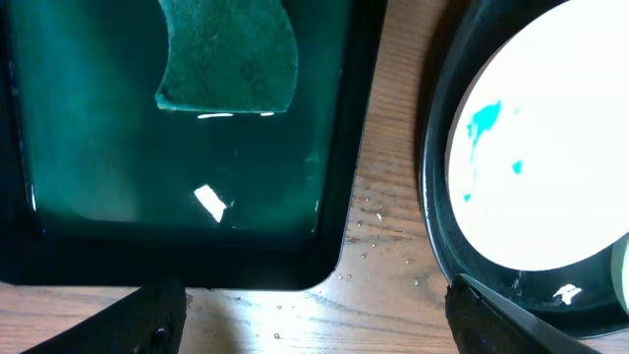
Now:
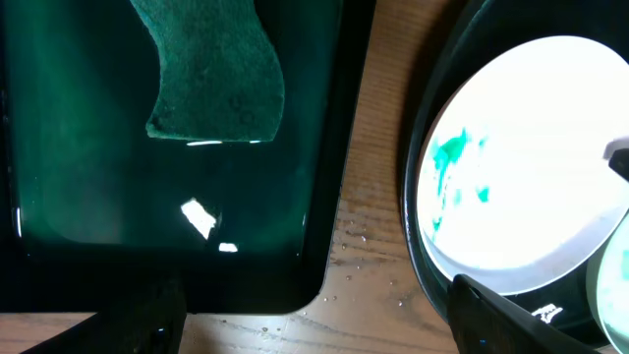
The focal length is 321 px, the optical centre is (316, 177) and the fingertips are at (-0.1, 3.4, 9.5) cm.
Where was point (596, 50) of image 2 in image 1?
out of view
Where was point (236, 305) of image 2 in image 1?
[248, 282]
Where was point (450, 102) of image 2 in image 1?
[485, 69]
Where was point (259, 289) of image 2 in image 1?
[273, 266]
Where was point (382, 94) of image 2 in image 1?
[399, 64]
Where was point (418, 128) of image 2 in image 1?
[439, 99]
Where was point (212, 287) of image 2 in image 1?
[225, 264]
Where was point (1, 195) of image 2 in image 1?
[14, 170]
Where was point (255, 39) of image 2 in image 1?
[266, 3]
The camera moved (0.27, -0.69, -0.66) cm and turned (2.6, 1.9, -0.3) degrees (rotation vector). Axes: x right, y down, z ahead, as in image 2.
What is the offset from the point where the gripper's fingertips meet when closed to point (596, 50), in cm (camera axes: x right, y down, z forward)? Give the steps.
In image 1: out of view, so can't triangulate
Estimated depth ~ 20.7 cm
Right of the camera ~ 18.3 cm
Down from the camera ~ -8.3 cm
Offset = (right, down, depth) - fingertips = (18.3, -8.3, 20.7) - (-0.1, 3.4, 9.5) = (18.4, -11.7, 11.2) cm
Would the fingertips close on that exact spot? no
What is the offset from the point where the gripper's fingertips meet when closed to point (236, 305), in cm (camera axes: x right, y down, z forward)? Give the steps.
In image 1: (248, 282)
Lens distortion: small
Without the rotation = (248, 282) rotated by (-2.6, -1.9, 0.3) degrees = (235, 299)
Disparity in y = 299 - 305 = -6 px, too small to triangulate
Estimated depth ~ 18.5 cm
Right of the camera = (x - centre x) * depth / focal length = (236 - 316) * 18.5 / 321 = -4.6 cm
Down from the camera = (y - centre y) * depth / focal length = (305 - 177) * 18.5 / 321 = 7.4 cm
Offset = (right, down, depth) - fingertips = (-4.6, 7.4, 18.5) - (-0.1, 3.4, 9.5) = (-4.5, 4.0, 9.0) cm
Would the fingertips close on that exact spot? no
